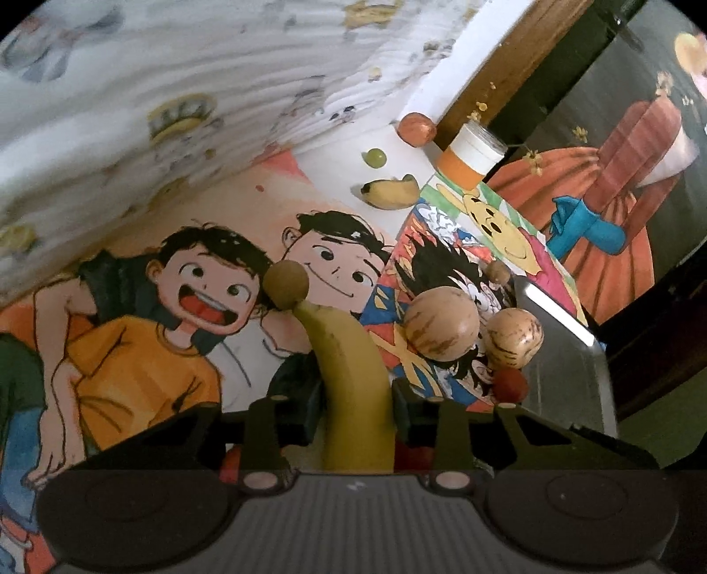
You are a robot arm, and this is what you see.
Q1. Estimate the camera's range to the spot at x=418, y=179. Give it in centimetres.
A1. The spot at x=418, y=179 sits about 43.4cm away.

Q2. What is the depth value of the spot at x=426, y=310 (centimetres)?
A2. Its depth is about 21.2cm.

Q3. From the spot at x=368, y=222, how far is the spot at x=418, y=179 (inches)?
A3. 7.5in or so.

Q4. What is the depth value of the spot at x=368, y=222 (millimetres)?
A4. The camera is 293mm from the spot at x=368, y=222.

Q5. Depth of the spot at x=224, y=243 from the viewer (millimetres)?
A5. I'd say 194mm.

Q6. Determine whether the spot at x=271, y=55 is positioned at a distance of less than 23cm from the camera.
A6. Yes.

